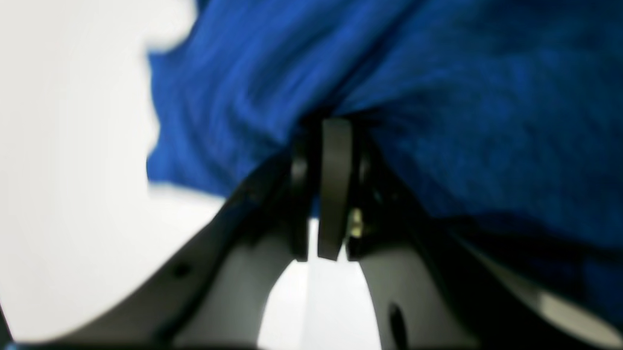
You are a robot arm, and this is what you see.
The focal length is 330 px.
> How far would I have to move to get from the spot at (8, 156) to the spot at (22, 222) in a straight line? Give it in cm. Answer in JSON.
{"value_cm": 4.7}
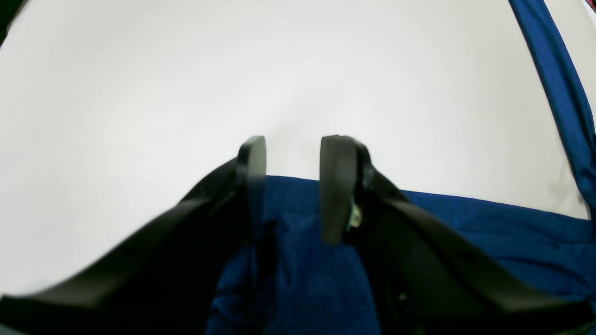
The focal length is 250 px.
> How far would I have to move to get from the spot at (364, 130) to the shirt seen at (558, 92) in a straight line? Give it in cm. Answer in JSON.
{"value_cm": 29.1}
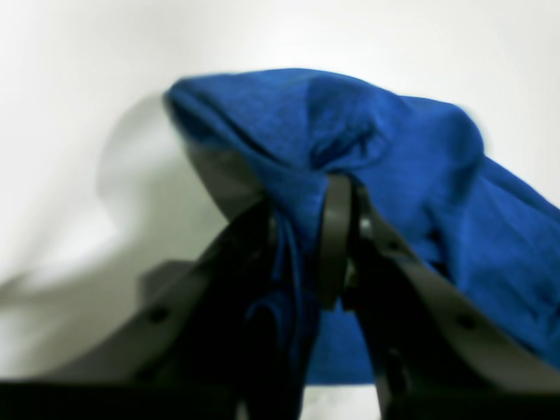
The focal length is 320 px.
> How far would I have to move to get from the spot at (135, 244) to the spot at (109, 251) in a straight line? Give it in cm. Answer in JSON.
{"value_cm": 0.8}
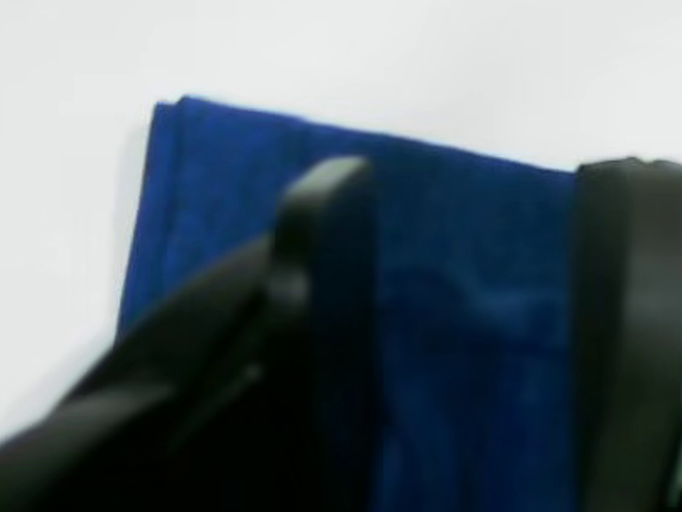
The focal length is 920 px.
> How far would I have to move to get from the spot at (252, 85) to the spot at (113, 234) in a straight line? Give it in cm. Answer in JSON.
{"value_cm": 3.5}
